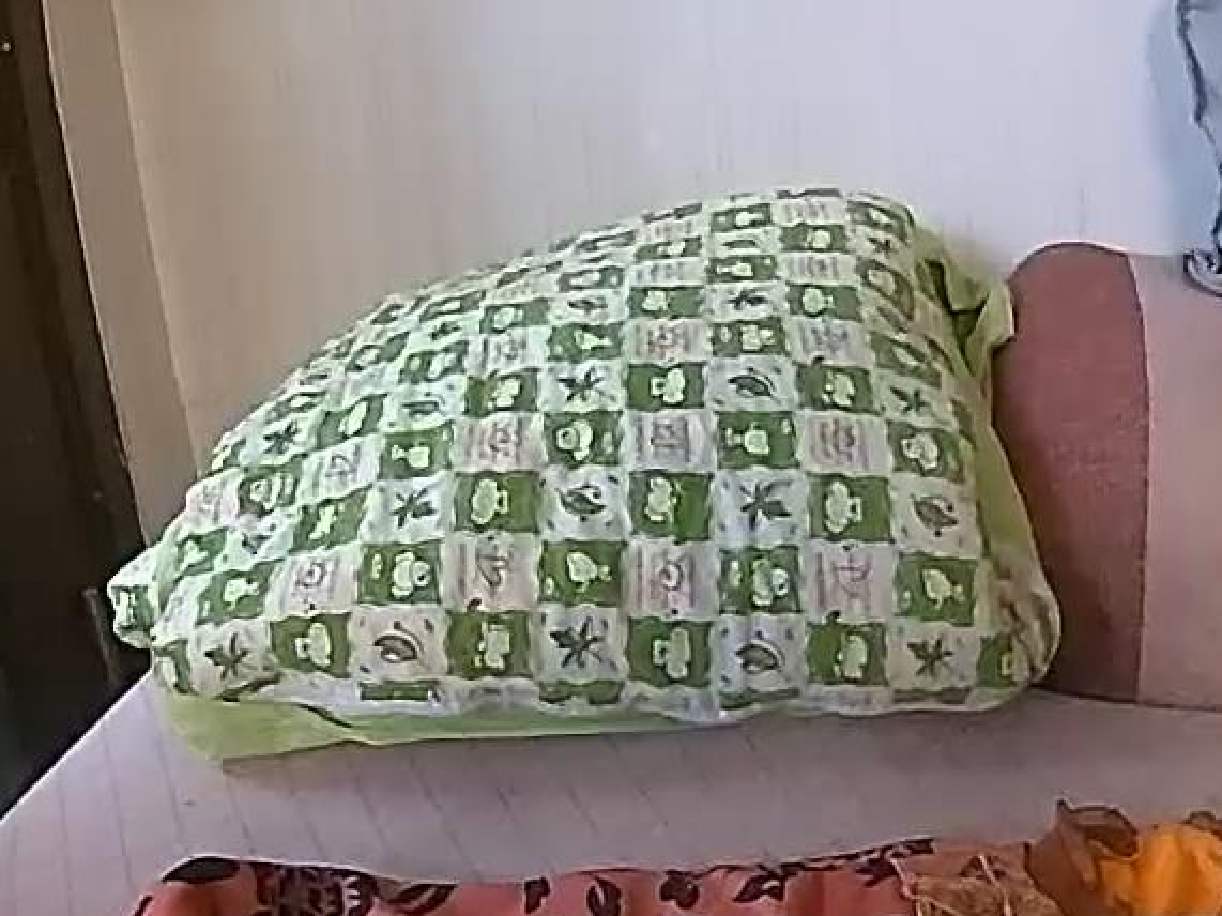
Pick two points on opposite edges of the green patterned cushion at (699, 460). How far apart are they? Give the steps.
Real size: about 49.2 cm
Edge pixels: (191, 492), (994, 442)
Size in pixels = sqrt((994 - 191)^2 + (492 - 442)^2) = 805 px
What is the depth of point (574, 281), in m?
0.831
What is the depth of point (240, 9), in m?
1.084
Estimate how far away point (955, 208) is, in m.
1.018
